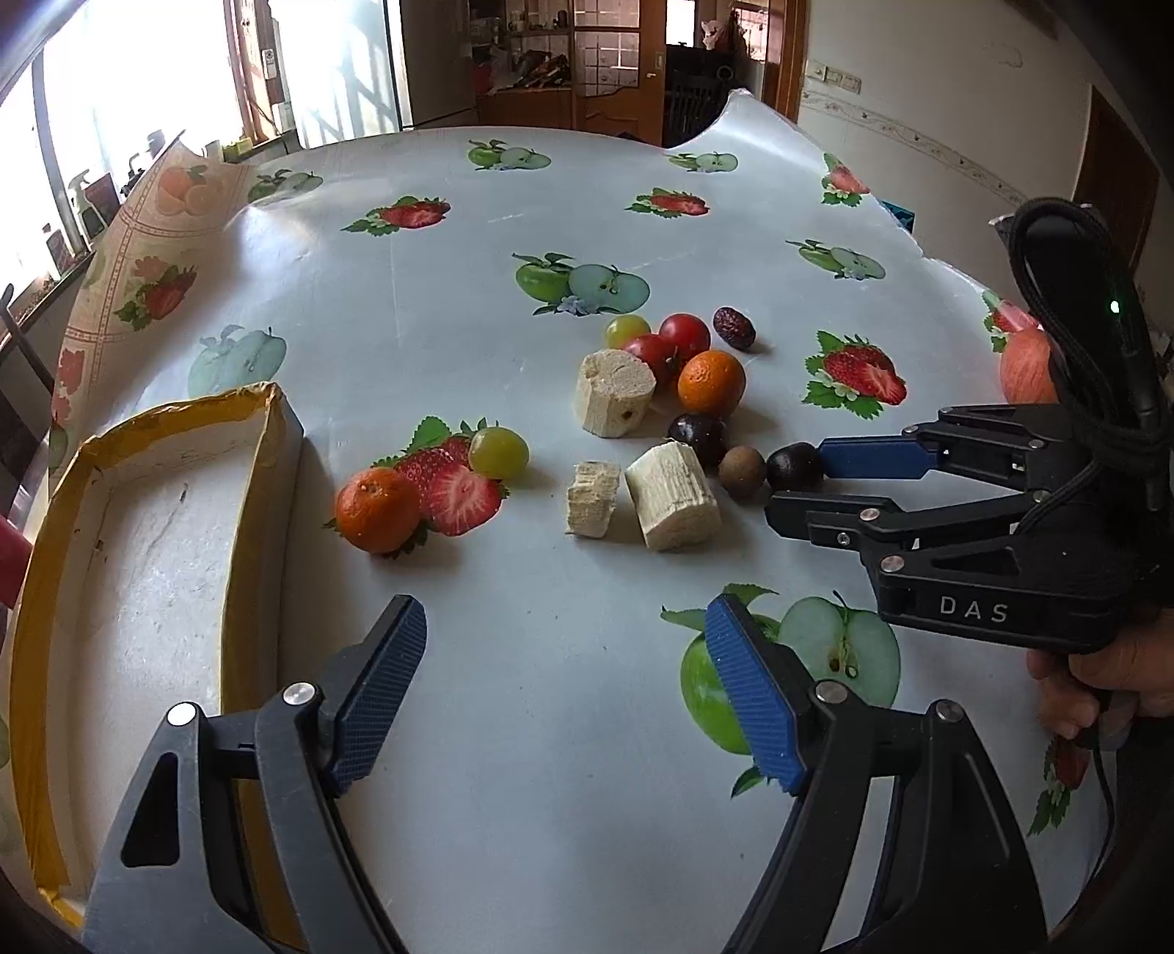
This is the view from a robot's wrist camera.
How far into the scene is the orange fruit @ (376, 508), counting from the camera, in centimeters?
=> Approx. 16.4 cm
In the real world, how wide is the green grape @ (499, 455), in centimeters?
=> Approx. 2.6 cm
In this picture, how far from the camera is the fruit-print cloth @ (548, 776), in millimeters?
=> Approx. 126 mm
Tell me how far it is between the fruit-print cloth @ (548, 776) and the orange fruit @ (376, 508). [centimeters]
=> Approx. 11.7 cm
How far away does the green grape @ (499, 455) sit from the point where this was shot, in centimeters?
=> Approx. 19.4 cm
